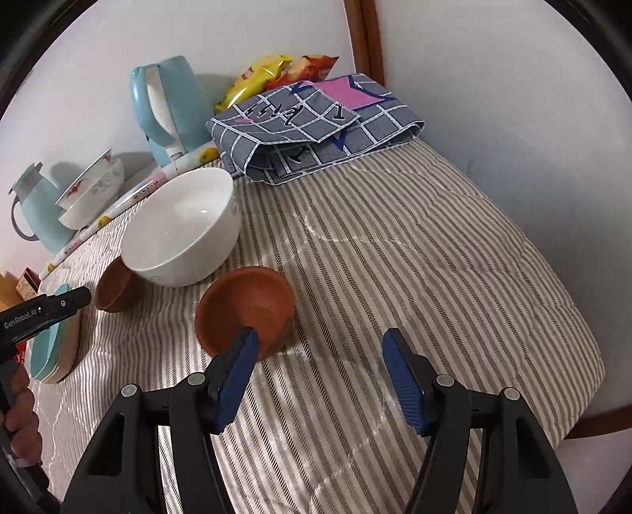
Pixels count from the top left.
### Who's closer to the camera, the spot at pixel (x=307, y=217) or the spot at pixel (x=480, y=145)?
spot at pixel (x=307, y=217)

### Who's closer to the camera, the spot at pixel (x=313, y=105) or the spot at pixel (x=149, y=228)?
spot at pixel (x=149, y=228)

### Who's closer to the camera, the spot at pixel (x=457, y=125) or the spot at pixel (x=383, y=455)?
spot at pixel (x=383, y=455)

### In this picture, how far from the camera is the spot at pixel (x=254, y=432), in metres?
0.130

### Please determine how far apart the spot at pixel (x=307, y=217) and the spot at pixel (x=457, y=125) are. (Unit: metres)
0.338

